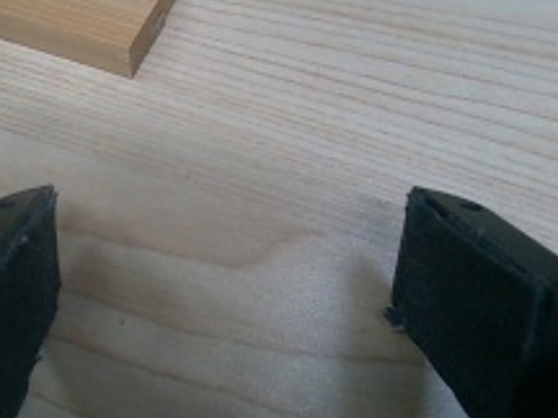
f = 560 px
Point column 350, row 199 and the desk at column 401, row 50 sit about 0.047 m from each other.
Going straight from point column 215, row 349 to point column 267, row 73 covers 0.068 m.
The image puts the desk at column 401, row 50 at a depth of 0.147 m.
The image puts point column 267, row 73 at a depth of 0.137 m.
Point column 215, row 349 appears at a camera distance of 0.103 m.
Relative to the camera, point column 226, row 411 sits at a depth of 0.098 m.
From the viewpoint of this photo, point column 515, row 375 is 0.071 m away.
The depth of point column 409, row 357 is 0.109 m.
